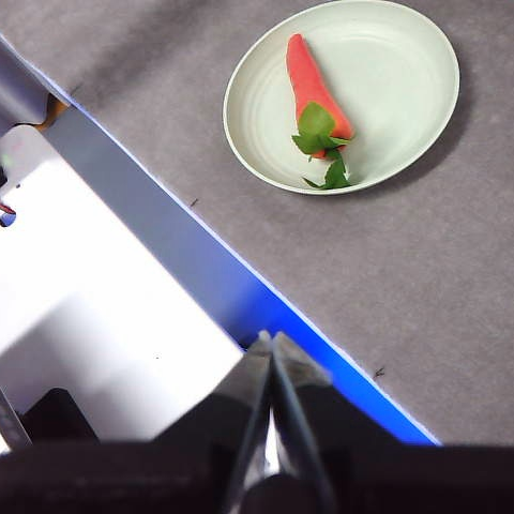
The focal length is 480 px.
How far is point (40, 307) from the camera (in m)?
0.434
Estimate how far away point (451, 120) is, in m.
0.398
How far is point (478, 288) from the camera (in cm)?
34.3
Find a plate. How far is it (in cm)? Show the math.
Pixel: (387, 61)
Edge pixels: (233, 150), (449, 42)
Span in pixels = √((449 - 233)² + (150 - 42)²) = 241 px
Physical span ≈ 19.8 cm
Depth = focal length · physical span / span in pixels = 480 · 19.8 / 241 = 39.4 cm
